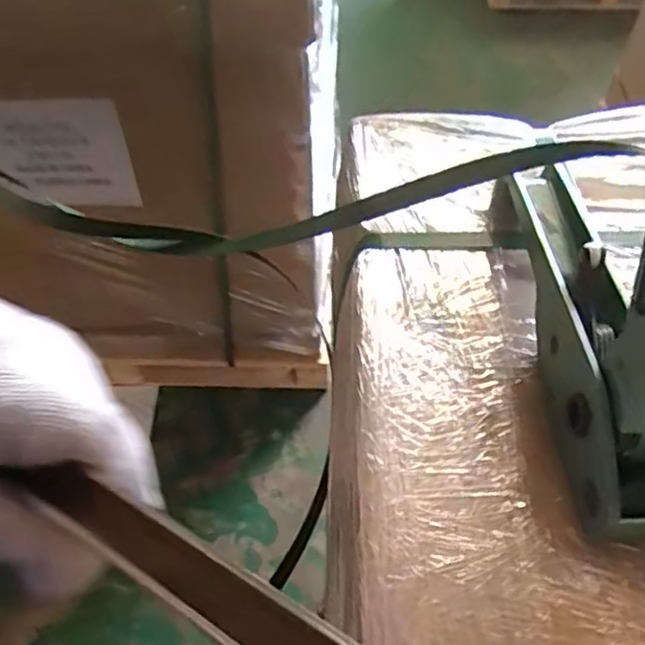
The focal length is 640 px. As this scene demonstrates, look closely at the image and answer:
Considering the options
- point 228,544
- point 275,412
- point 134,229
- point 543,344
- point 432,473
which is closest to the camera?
point 432,473

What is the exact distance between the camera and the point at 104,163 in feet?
3.60

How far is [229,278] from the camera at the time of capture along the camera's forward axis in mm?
1341

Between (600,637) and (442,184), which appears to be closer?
(600,637)

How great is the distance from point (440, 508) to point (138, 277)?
3.700 ft

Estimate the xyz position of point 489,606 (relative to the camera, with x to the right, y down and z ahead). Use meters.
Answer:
(0.078, 0.132, 0.290)

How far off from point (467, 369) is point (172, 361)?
1.18 meters

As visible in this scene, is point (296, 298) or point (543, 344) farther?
point (296, 298)

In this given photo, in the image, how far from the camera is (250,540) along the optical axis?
1336mm

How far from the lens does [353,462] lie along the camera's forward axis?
13.54 inches

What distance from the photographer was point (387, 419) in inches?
13.96

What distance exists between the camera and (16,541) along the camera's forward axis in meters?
0.21

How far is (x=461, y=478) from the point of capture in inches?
13.08

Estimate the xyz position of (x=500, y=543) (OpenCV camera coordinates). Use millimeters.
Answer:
(88, 109, 310)

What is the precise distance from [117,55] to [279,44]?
0.24m

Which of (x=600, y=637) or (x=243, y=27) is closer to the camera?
(x=600, y=637)

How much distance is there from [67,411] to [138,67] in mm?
898

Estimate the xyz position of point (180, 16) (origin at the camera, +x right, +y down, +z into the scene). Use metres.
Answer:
(-0.200, -0.425, 0.930)

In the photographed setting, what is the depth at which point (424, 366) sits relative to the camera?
1.237 ft

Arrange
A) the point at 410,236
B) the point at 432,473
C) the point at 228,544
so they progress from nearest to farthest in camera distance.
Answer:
the point at 432,473 < the point at 410,236 < the point at 228,544

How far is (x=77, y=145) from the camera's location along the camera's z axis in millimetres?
1069

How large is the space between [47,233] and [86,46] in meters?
0.42

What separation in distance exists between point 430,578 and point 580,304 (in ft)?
0.56
